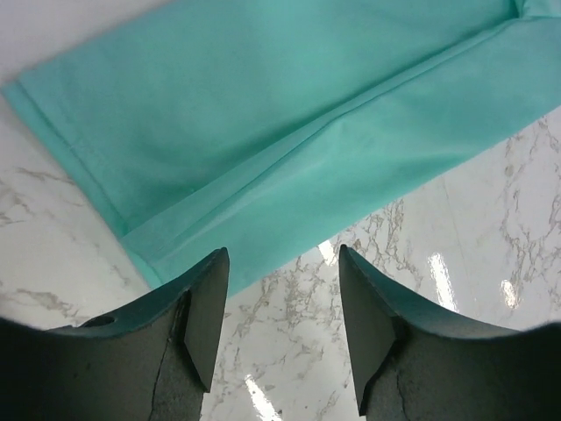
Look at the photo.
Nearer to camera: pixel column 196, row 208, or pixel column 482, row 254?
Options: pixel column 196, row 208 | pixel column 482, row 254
pixel column 196, row 208
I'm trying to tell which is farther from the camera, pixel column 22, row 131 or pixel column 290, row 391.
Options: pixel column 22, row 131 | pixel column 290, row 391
pixel column 290, row 391
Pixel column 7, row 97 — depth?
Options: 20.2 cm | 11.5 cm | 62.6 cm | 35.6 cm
20.2 cm
